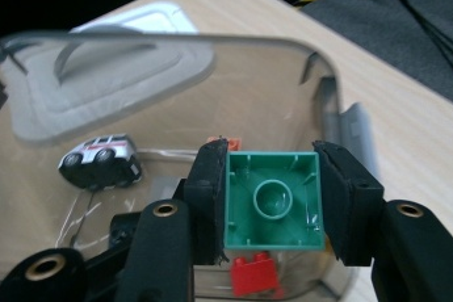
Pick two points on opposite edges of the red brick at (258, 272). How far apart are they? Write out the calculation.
Actual size ≈ 3.0 cm
Edge pixels: (231, 277), (275, 270)
Size in pixels = √((275 - 231)² + (277 - 270)²) = 45 px
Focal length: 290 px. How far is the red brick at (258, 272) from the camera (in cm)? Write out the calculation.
Depth = focal length × actual size / size in pixels = 290 × 3.0 / 45 = 19.3 cm
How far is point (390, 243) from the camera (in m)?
0.06
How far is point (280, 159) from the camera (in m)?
0.10
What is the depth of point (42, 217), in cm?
26.3
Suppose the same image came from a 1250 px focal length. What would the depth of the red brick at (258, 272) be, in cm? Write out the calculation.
Depth = focal length × actual size / size in pixels = 1250 × 3.0 / 45 = 83.3 cm
